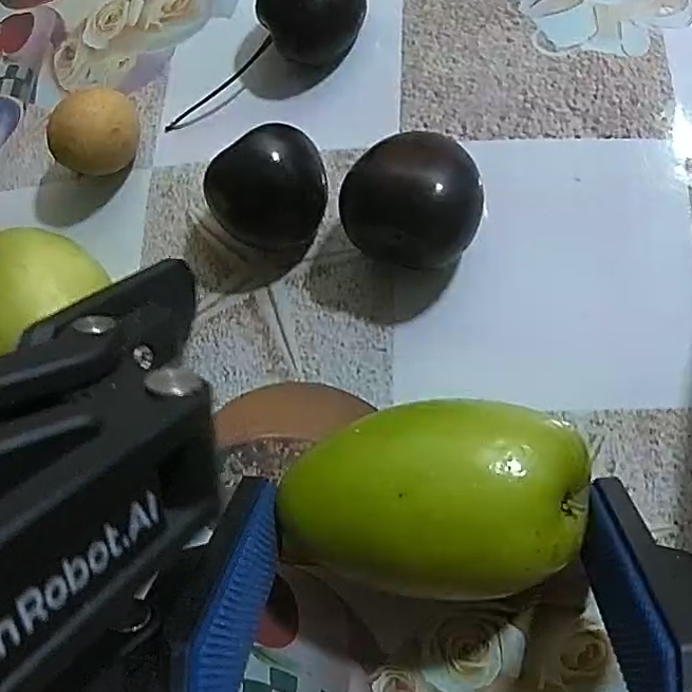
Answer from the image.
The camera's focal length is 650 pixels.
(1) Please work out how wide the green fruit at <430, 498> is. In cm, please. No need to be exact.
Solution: 3 centimeters
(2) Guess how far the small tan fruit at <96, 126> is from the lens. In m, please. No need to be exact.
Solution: 0.14 meters
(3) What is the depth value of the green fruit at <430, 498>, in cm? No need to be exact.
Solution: 10 centimeters
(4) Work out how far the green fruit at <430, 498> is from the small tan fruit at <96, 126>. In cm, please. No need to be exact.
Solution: 12 centimeters
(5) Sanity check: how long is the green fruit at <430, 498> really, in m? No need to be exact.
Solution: 0.05 meters
